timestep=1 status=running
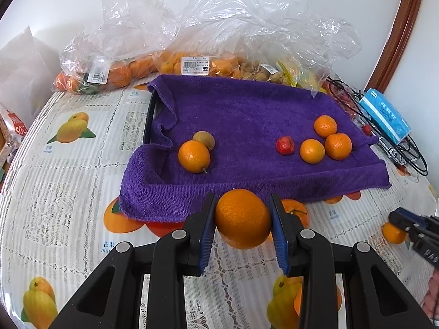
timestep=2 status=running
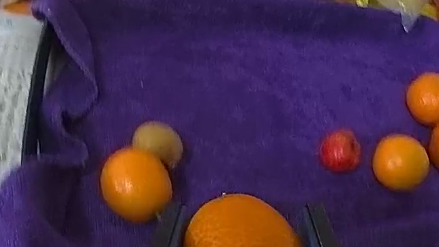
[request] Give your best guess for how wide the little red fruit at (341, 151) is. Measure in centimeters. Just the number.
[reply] 2.5
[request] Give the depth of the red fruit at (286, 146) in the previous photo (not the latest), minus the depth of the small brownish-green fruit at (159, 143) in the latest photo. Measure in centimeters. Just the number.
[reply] 3.4
